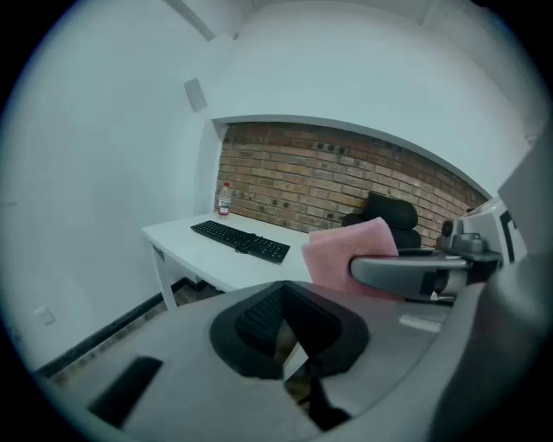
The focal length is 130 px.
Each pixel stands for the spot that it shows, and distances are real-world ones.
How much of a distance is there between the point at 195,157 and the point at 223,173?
24.0cm

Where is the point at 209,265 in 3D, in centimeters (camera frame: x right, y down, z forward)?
(-21.7, 14.2, 35.8)

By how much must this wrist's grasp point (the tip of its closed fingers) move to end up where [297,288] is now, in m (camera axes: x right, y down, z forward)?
(0.005, 0.000, -0.017)

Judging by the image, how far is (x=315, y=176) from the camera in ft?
2.544

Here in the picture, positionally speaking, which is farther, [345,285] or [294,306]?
[345,285]

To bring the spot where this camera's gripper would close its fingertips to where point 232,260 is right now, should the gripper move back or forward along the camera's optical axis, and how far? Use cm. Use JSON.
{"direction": "forward", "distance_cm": 30.0}

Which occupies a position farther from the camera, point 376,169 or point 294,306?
point 376,169

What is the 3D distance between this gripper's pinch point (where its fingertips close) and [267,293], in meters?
0.030

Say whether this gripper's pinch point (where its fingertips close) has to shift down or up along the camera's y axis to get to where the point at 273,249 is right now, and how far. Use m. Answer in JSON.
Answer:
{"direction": "down", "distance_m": 0.062}

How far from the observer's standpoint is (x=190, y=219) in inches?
26.18

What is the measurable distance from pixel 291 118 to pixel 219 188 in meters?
0.722

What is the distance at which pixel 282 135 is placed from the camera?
780 millimetres

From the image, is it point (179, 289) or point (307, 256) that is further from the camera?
point (179, 289)

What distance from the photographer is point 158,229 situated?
1.540ft

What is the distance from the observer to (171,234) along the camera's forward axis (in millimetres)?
464

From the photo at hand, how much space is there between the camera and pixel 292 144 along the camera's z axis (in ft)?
2.546

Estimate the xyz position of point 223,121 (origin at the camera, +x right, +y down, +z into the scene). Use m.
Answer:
(-0.415, -0.715, 0.775)

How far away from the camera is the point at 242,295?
3.23 inches

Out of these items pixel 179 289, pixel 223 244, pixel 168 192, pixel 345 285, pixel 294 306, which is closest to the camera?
pixel 294 306

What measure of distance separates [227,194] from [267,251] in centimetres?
46.5

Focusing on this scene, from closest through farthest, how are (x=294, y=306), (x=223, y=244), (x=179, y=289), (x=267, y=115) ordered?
1. (x=294, y=306)
2. (x=223, y=244)
3. (x=267, y=115)
4. (x=179, y=289)

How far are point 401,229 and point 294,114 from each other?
2.855 feet

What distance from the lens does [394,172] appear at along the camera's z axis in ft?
2.086

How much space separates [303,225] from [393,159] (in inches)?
28.82

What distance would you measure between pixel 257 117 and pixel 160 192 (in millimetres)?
823

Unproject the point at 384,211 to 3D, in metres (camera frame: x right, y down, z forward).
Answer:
(0.551, -0.038, 0.587)

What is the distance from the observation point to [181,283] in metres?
0.951
